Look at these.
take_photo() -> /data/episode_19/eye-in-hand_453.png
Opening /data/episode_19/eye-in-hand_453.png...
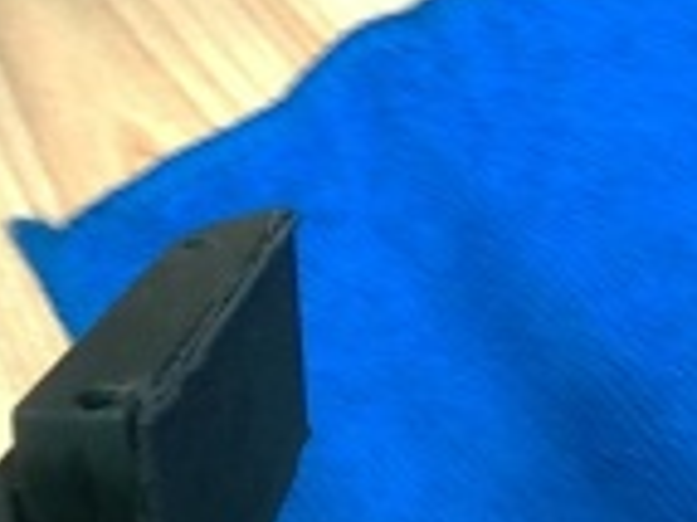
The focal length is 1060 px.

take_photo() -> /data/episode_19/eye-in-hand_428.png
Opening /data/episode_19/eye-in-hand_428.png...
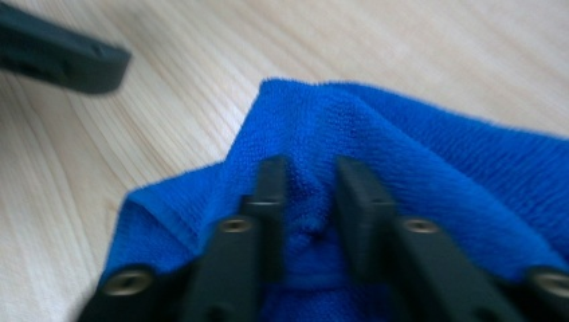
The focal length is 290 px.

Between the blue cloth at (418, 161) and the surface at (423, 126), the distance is 2.0 cm.
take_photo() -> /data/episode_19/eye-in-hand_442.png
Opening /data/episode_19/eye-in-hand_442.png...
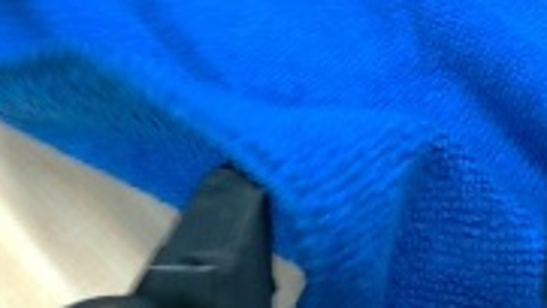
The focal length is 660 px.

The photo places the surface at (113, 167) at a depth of 15.8 cm.
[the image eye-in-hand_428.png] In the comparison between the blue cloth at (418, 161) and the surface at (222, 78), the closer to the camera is the blue cloth at (418, 161).
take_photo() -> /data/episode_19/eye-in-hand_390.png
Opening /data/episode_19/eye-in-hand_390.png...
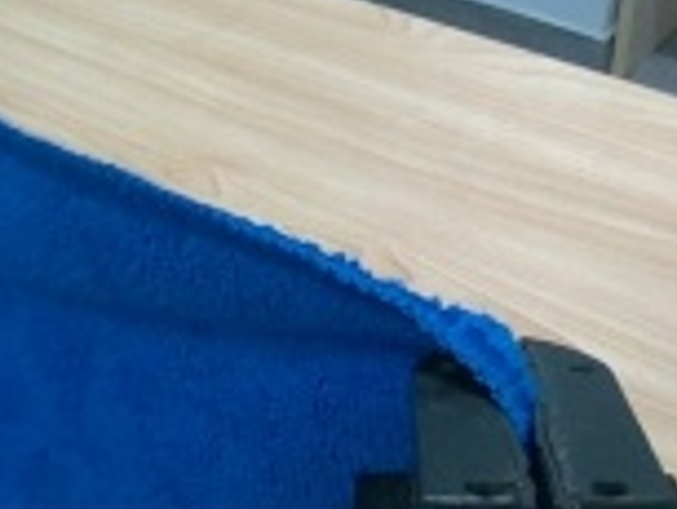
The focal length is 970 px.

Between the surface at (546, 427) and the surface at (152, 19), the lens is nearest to the surface at (546, 427).
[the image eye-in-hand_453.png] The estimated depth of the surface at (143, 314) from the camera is 8.2 cm.
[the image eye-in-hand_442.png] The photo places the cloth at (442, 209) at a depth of 12.1 cm.
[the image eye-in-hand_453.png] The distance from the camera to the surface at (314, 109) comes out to 16.1 cm.
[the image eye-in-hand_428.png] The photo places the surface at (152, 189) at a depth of 9.8 cm.
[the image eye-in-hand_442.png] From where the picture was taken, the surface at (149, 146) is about 13.3 cm away.
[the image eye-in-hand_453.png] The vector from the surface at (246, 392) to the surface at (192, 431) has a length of 1.1 cm.
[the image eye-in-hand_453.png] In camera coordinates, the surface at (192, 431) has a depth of 7.6 cm.
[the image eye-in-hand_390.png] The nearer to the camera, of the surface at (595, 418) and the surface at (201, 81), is the surface at (595, 418).
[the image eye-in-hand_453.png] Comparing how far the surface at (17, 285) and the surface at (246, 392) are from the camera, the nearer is the surface at (246, 392).
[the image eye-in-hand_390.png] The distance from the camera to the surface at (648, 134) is 44.6 cm.
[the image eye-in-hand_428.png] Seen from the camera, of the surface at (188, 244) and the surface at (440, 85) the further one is the surface at (440, 85).
